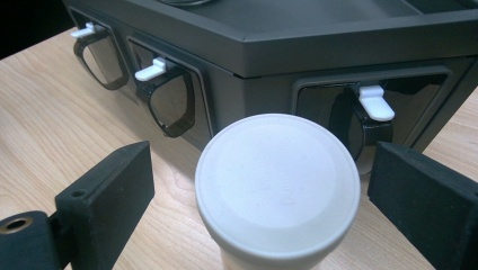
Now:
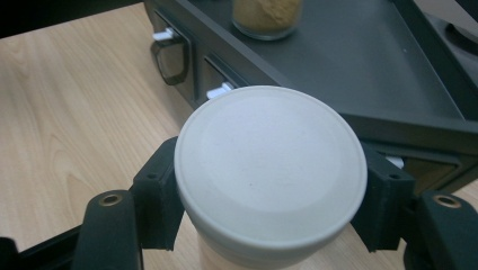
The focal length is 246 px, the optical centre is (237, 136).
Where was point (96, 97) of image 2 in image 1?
[39, 127]
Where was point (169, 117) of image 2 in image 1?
[125, 128]
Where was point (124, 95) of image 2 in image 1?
[72, 117]
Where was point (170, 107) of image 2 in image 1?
[125, 118]
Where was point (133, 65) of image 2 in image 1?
[78, 86]
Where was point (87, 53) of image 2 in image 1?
[25, 86]
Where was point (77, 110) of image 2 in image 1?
[18, 147]
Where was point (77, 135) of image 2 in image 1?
[20, 173]
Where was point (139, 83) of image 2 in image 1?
[87, 102]
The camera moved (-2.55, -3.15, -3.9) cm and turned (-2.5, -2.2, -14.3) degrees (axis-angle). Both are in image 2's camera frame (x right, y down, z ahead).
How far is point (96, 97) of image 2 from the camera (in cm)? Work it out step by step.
In image 1: (39, 127)
Lens distortion: small
Corrected for the turn = (39, 127) rotated by (2.5, 2.2, 14.3) degrees = (62, 70)
Parallax in x = 62 - 96 = -34 px
Pixels from centre = 62 - 237 = -175 px
Depth = (focal length × move right - pixels from centre × move ahead) / parallax = (246 × (-2.55) - (-175) × (-3.9)) / (-34) = (-627.3 - 682.5) / (-34) = -1309.8 / (-34) = 38.5 cm
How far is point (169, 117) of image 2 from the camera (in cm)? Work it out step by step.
In image 1: (125, 128)
Lens distortion: small
Corrected for the turn = (125, 128) rotated by (2.5, 2.2, 14.3) degrees = (142, 92)
Parallax in x = 142 - 169 = -27 px
Pixels from centre = 142 - 237 = -95 px
Depth = (focal length × move right - pixels from centre × move ahead) / parallax = (246 × (-2.55) - (-95) × (-3.9)) / (-27) = (-627.3 - 370.5) / (-27) = -997.8 / (-27) = 37.0 cm
